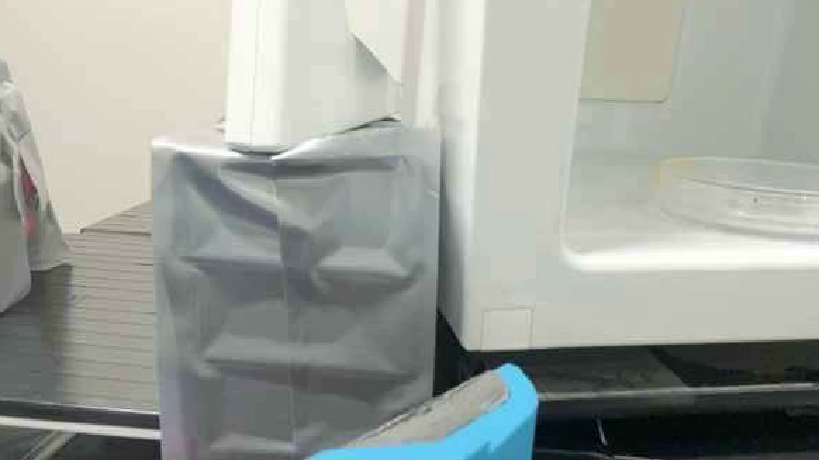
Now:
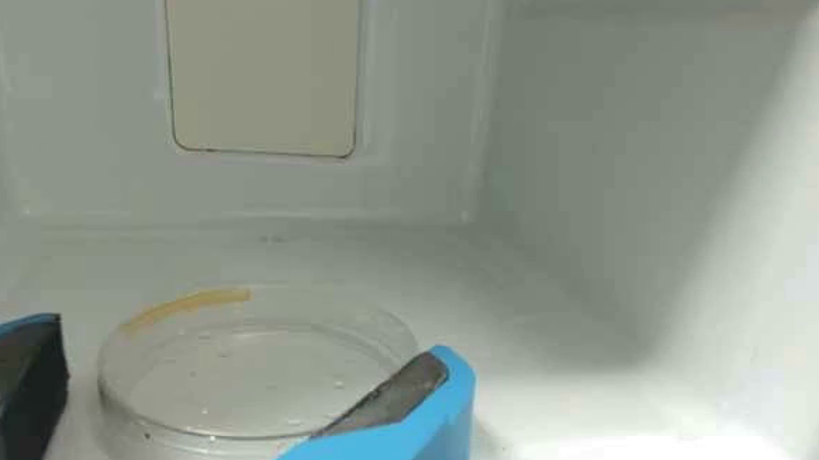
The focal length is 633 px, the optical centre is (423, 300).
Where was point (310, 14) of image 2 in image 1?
out of view
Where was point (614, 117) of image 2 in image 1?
out of view
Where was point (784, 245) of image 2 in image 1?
out of view
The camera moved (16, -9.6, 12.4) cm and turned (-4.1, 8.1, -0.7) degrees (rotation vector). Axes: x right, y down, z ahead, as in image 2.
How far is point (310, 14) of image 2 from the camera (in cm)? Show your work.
Match in image 1: out of view, so can't triangulate
Estimated depth ~ 32.6 cm
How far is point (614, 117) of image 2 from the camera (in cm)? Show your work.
Match in image 1: out of view, so can't triangulate
Estimated depth ~ 26.5 cm
